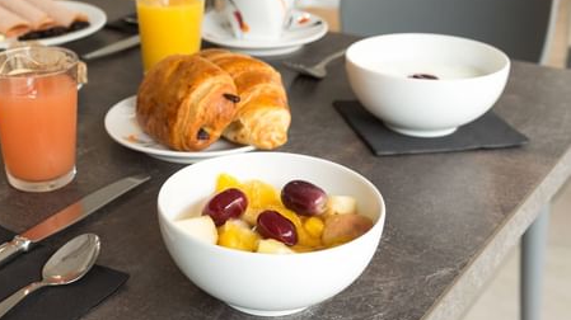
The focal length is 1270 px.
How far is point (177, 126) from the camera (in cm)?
92.7
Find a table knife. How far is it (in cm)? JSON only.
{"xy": [9, 252], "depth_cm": 83.1}
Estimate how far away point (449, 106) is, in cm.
95.0
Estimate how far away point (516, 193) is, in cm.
89.1
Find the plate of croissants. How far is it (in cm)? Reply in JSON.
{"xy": [204, 108], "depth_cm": 92.2}
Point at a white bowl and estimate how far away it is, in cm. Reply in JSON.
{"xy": [266, 269], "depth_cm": 72.6}
